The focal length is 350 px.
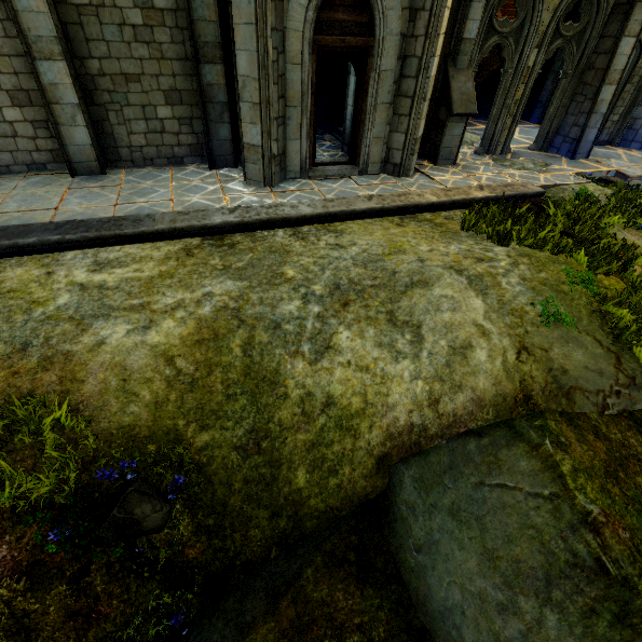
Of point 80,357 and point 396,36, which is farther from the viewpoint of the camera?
point 396,36

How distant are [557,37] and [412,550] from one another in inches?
518

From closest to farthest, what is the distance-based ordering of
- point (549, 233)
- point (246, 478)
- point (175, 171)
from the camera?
1. point (246, 478)
2. point (549, 233)
3. point (175, 171)

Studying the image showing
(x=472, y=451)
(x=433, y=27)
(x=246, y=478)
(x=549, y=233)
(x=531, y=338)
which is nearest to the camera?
(x=472, y=451)

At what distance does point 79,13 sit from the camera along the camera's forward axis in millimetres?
7018

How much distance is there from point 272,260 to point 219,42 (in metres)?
5.64

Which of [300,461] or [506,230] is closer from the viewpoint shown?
[300,461]

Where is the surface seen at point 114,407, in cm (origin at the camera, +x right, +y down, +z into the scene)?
(-245, 102, 405)

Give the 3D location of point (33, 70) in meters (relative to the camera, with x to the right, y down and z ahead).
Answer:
(-5.85, -5.10, 6.84)

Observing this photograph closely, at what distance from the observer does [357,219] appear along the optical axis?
7430 millimetres

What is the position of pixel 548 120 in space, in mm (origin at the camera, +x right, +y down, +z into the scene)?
(7315, -6464, 11250)

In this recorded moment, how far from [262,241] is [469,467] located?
495 centimetres

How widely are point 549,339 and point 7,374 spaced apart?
6.71m

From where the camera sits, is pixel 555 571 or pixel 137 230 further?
pixel 137 230

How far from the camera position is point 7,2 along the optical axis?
6.24 metres

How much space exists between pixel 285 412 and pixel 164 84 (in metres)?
8.44

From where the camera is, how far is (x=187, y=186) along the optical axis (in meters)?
8.03

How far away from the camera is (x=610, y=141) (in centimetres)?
1285

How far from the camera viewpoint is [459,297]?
489cm

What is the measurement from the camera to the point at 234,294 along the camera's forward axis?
5.25 metres

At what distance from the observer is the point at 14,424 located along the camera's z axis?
139 inches

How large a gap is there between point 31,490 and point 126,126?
8488 millimetres

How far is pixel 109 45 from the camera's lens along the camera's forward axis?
7.44 m
